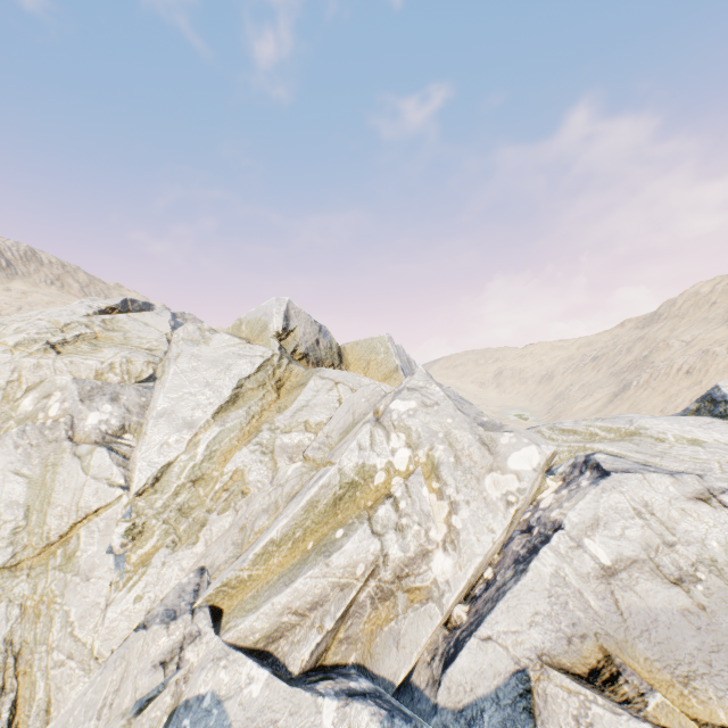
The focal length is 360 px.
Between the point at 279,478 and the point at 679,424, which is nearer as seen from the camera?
the point at 279,478

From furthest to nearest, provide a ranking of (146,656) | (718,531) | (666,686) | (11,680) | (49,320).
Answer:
(49,320), (11,680), (146,656), (718,531), (666,686)

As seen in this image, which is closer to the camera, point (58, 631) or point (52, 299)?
point (58, 631)

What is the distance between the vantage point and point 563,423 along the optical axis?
54.3 ft

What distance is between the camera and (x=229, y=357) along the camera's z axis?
16.0m

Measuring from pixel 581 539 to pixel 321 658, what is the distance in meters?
5.21

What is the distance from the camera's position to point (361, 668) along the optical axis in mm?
6660

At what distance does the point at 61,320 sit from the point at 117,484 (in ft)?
42.9

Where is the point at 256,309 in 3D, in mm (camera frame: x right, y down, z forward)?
(-5616, -2823, 19016)

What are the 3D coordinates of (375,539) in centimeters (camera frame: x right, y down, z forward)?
(23, 343, 710)

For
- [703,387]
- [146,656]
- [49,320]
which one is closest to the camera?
[146,656]

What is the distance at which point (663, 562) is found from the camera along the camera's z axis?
19.1ft

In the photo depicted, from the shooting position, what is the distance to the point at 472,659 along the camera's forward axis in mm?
5602

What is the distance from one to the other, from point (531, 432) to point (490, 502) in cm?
265

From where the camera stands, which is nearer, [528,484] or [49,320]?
[528,484]

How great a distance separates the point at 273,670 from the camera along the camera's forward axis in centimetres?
612

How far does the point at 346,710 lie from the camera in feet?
15.7

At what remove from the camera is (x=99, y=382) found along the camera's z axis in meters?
15.9

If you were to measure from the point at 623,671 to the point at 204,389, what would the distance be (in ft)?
47.2

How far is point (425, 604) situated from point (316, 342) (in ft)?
47.1

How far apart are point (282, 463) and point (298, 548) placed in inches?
196

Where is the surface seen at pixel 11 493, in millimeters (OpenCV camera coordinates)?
(-12430, 4558, 12852)

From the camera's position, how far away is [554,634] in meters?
5.60
